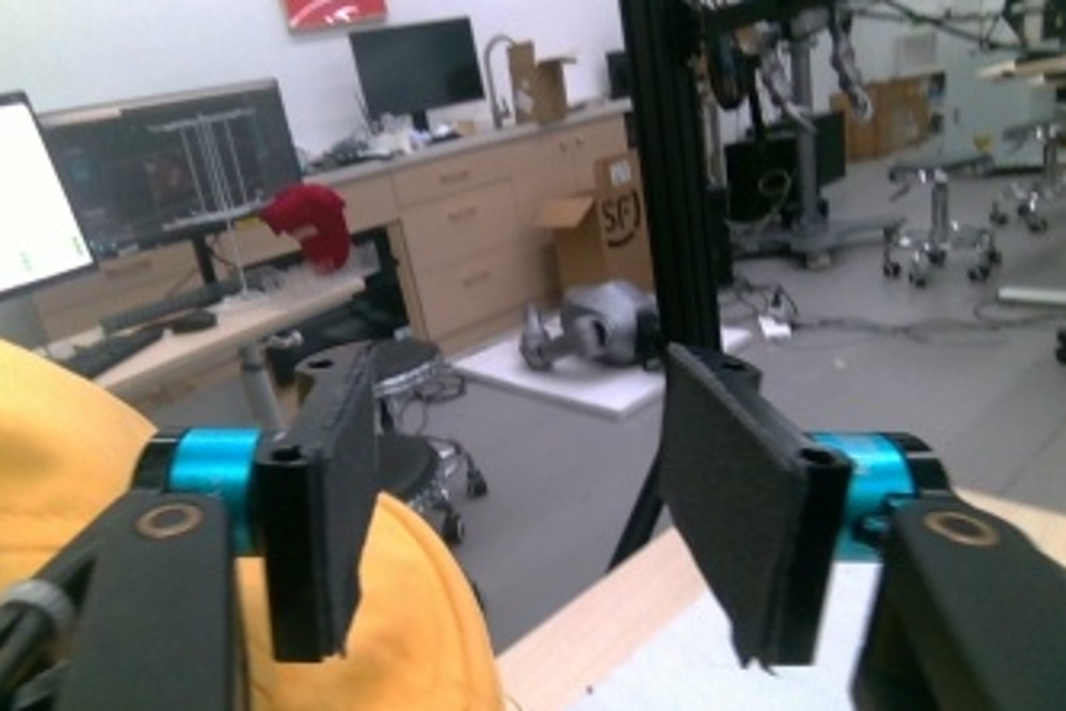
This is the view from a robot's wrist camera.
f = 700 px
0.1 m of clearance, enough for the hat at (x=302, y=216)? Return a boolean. False
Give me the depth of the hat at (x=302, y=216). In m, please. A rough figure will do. 1.5 m
